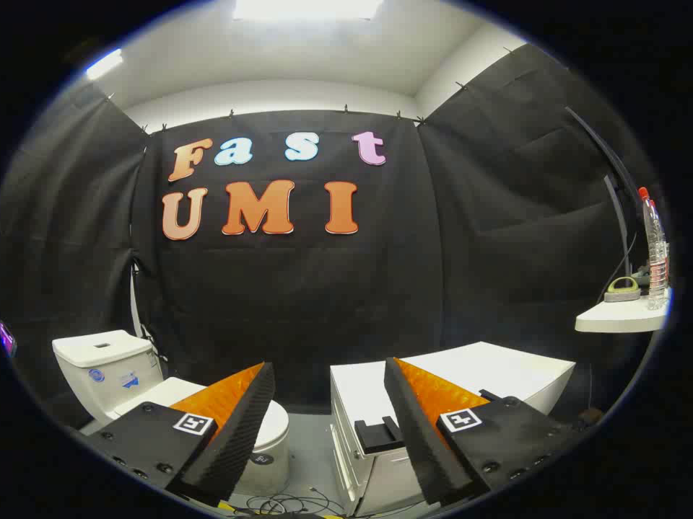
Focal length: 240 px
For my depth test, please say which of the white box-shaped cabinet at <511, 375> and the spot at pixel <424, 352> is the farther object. the spot at pixel <424, 352>
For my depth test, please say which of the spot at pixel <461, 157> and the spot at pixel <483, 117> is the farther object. the spot at pixel <461, 157>
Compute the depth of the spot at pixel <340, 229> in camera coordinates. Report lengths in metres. 1.24 m
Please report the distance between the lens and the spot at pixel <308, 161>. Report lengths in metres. 1.26 m
